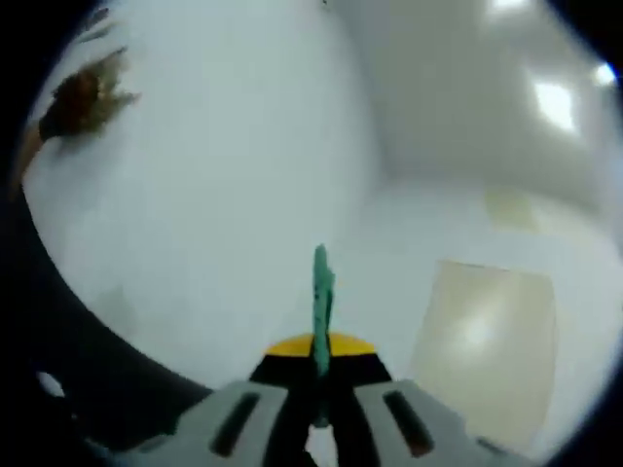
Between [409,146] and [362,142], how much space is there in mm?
426

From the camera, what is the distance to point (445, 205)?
105.0 centimetres

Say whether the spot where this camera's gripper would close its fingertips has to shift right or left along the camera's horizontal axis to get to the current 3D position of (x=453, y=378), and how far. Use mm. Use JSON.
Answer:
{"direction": "right", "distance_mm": 401}

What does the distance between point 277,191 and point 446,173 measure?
1289 millimetres

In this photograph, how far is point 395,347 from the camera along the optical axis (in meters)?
0.567

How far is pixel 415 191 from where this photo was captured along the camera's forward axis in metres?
1.253

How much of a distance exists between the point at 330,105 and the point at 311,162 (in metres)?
0.349

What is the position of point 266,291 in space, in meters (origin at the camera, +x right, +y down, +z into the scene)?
(-0.196, 0.196, 0.690)

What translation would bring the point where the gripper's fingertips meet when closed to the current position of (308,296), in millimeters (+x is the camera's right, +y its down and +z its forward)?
(-54, 204, 715)

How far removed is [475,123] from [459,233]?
2.625ft

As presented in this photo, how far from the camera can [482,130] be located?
0.906m

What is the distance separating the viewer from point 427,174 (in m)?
1.380

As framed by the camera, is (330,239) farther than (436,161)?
No

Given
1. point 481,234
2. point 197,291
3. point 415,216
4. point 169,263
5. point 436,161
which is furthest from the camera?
point 436,161

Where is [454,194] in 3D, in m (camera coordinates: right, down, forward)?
(0.863, -0.274, 1.110)

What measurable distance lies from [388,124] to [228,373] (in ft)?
5.537

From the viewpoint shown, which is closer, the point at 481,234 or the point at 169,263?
the point at 169,263

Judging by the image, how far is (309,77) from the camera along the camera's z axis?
0.691m

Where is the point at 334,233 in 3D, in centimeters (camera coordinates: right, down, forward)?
(6.4, -1.5, 101.0)

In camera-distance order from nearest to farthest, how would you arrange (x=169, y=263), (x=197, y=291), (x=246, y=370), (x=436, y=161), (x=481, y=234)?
1. (x=169, y=263)
2. (x=197, y=291)
3. (x=246, y=370)
4. (x=481, y=234)
5. (x=436, y=161)

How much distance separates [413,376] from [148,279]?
2.549 ft

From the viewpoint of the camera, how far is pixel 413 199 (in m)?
1.186

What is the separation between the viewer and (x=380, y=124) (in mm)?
1288

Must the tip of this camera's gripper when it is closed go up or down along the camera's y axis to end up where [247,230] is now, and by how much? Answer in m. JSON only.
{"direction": "up", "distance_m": 0.069}

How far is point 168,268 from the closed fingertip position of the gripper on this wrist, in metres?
0.468

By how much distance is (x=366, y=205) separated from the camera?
1264mm

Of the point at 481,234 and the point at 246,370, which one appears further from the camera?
the point at 481,234
